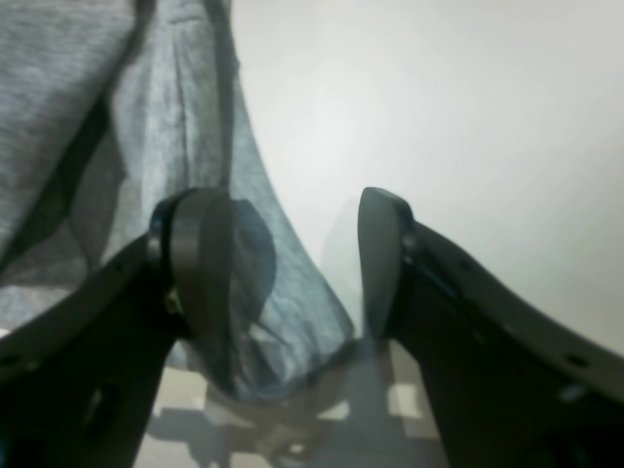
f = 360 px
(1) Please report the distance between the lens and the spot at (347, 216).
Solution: Roughly 0.111 m from the viewpoint.
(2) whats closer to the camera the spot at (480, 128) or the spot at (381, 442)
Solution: the spot at (480, 128)
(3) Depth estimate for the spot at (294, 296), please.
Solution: 0.107 m from the camera.
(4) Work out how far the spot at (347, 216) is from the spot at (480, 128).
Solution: About 0.045 m apart.
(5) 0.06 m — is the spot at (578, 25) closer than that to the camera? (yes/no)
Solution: no
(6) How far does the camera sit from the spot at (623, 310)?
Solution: It's about 0.096 m away.
